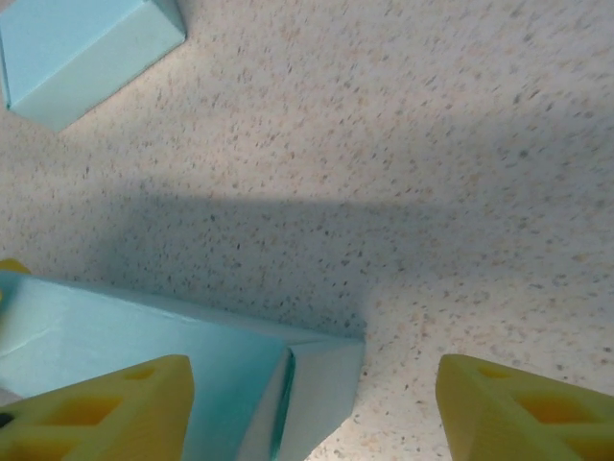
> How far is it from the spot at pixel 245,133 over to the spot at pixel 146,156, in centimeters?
8.7 centimeters
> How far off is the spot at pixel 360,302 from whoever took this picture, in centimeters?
21.0 centimeters
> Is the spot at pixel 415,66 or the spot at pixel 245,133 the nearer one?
the spot at pixel 415,66
